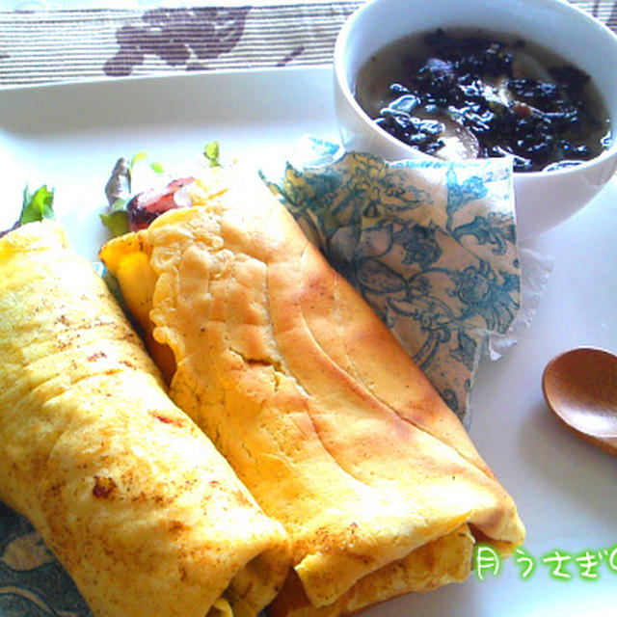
Q: Judging by the image, how wide do you think the folded crepe seen at x=308, y=400 is? Roughly is fine.
A: Roughly 6 cm
Q: Okay, and how long is the dark seaweed soup seen at x=485, y=100? Roughly is fine.
A: Roughly 9 cm
Q: Work out how far the green lettuce leaf seen at x=37, y=204 is from the camera's viewpoint. Roughly is fine.
A: Roughly 43 cm
Q: Guess how far the folded crepe seen at x=308, y=400 is from the lens. Roughly is fine.
A: Roughly 36 cm
Q: depth from camera for the dark seaweed soup seen at x=485, y=100
Roughly is fine.
A: Roughly 42 cm
